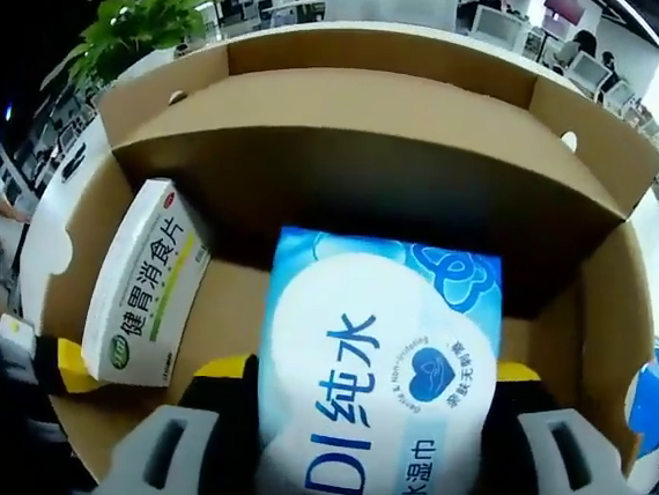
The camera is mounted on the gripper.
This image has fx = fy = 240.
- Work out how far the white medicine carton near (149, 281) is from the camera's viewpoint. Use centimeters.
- 10.7 cm.
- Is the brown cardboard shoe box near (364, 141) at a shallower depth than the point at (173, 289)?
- Yep.
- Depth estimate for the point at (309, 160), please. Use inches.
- 3.3 in.
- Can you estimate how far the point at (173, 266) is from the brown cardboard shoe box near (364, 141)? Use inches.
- 4.9 in.
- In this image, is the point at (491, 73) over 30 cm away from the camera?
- Nope.
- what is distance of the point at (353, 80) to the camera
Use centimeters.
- 12.6 cm.
